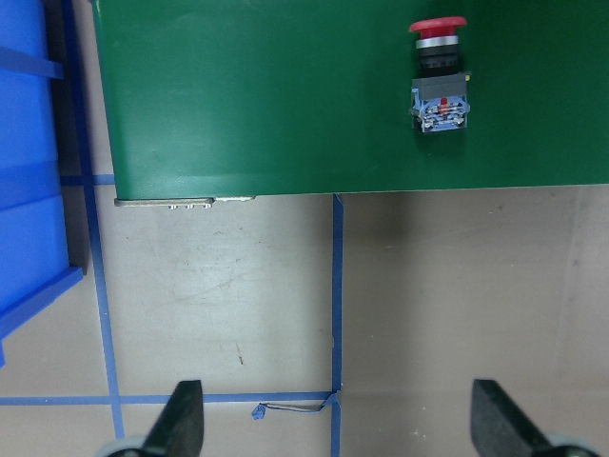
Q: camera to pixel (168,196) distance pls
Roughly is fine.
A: 36 centimetres
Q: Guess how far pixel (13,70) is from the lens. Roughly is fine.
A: 32 centimetres
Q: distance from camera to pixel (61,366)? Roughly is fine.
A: 47 centimetres
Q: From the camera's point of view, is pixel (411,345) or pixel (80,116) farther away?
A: pixel (411,345)
